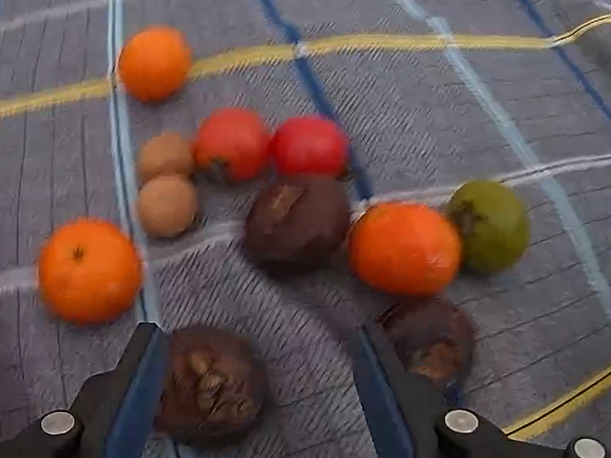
Is a finger opening of 20mm too small for the dark brown round fruit located at (299, 220)? -> yes
For a robot that picked up the dark brown round fruit located at (299, 220), which way would it carry it to reach the green fruit located at (488, 213), left or right in the frame? -> right
